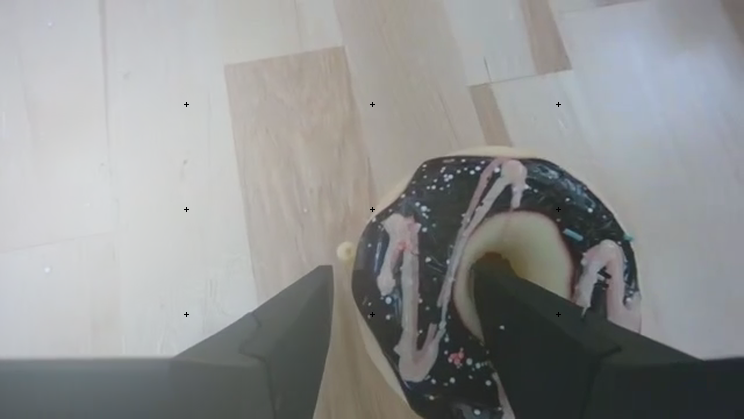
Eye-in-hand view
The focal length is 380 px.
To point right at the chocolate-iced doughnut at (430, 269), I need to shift 0.4 centimetres to the right and 0.9 centimetres up.
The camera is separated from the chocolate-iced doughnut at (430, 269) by 9.7 centimetres.
